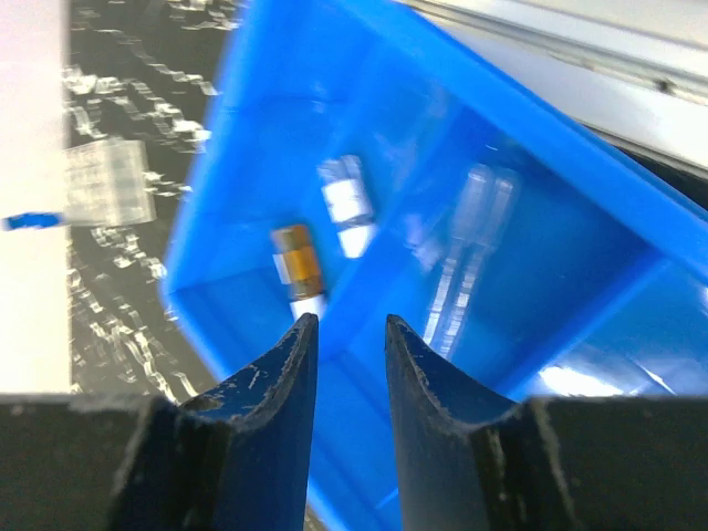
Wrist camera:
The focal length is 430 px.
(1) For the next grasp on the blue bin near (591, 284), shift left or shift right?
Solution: right
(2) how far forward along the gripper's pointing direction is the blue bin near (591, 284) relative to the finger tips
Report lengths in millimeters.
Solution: 35 millimeters
